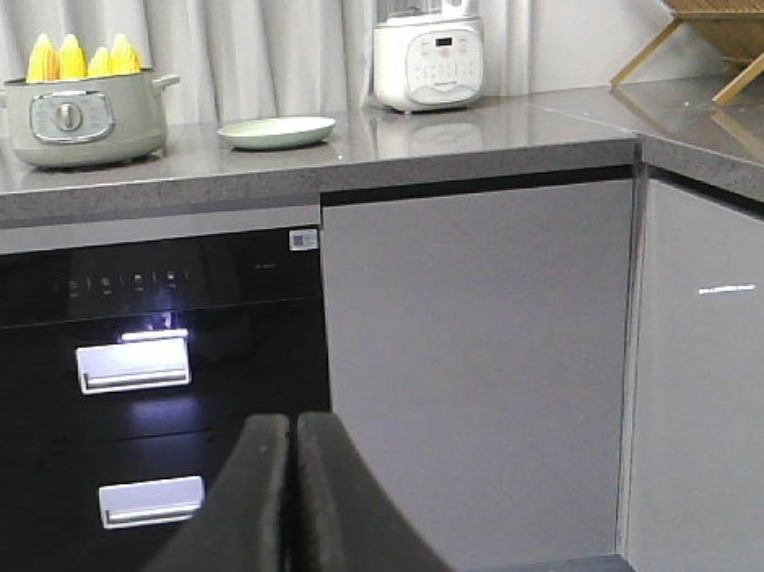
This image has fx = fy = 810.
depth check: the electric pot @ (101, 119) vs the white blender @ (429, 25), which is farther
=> I think the white blender.
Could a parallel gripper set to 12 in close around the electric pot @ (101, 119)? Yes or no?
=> yes
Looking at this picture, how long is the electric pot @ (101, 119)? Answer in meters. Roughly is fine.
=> around 0.24 m
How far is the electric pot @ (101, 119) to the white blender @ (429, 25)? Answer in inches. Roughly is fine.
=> About 27 in.
